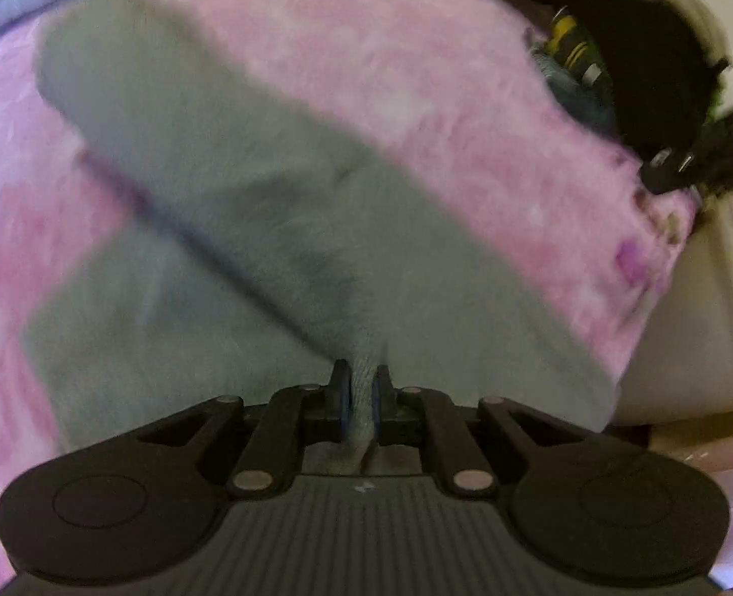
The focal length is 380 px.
Input: Estimate the camera's range to the pink rose-patterned blanket at pixel x=424, y=62.
A: 771 millimeters
B: 376 millimeters
Output: B: 376 millimeters
Input: Please report the distance between the lens and point x=438, y=142.
A: 315 millimeters
B: 215 millimeters
C: 463 millimeters
Output: A: 315 millimeters
Input: distance from camera to point x=312, y=14?
A: 376 millimeters
B: 216 millimeters
Output: A: 376 millimeters
Input: From this vantage point, how far off is point x=334, y=35?
A: 364 millimeters
B: 224 millimeters
Output: A: 364 millimeters
Input: Given point x=631, y=118 and point x=492, y=13, return the one closer to the camera.
A: point x=492, y=13
B: point x=631, y=118
Output: B: point x=631, y=118
Input: Give the depth of point x=119, y=355 relative to the camera.
A: 176 millimeters
B: 313 millimeters
C: 557 millimeters
D: 99 millimeters
Output: A: 176 millimeters
